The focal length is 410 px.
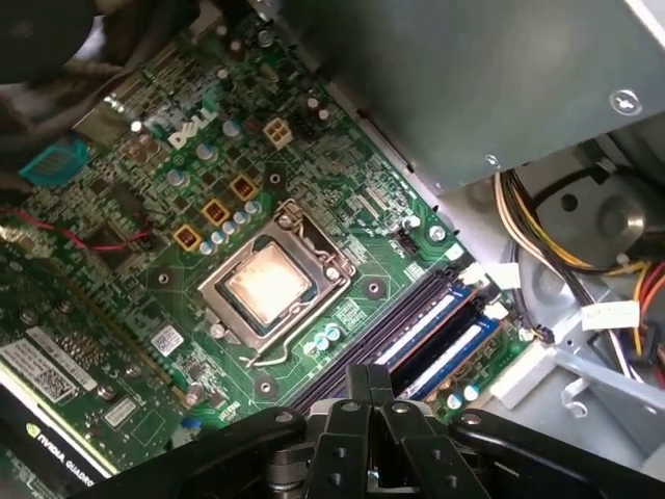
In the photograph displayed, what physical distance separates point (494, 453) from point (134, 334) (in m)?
0.175

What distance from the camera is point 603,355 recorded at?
0.225 m

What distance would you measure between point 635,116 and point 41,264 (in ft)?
0.747

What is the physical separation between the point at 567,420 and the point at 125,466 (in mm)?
233

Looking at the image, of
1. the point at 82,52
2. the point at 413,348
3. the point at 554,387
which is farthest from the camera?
the point at 554,387

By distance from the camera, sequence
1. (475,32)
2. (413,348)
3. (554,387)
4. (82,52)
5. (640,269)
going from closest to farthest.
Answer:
(475,32) < (82,52) < (413,348) < (640,269) < (554,387)

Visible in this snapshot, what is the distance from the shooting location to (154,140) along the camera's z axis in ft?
0.666

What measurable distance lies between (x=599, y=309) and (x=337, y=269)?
0.127 metres

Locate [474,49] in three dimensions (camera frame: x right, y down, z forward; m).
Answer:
(0.039, -0.056, 0.112)

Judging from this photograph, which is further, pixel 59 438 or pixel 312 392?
pixel 312 392

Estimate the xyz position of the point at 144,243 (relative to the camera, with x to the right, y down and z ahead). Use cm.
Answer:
(-9.4, -0.5, 20.3)

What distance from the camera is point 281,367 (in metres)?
0.210

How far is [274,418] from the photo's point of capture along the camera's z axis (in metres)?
0.109

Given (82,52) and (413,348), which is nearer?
(82,52)

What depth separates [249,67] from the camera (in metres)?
0.206

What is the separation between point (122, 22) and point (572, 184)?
0.747ft

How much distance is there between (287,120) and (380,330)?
116 mm

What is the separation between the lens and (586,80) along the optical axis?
0.090m

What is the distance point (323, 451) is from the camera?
0.087 meters

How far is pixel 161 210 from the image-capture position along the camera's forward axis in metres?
0.205

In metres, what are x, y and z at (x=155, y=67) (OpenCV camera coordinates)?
(-0.089, -0.093, 0.203)

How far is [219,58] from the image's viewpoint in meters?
0.204

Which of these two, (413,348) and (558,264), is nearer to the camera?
(413,348)
